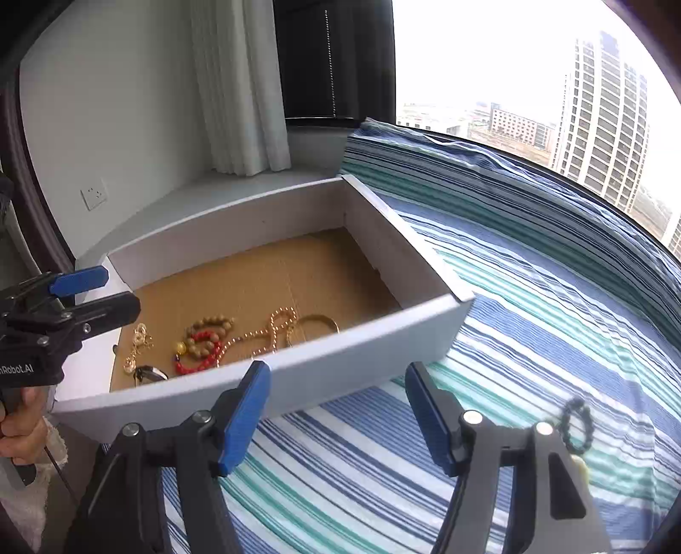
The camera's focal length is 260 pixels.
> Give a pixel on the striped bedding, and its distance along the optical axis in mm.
532,298, 335 mm
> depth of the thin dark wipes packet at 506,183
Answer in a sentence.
I can't see the thin dark wipes packet here.
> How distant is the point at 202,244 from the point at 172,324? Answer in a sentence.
My estimate is 150 mm.
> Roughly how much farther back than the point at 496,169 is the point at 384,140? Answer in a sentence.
It's 130 mm farther away.
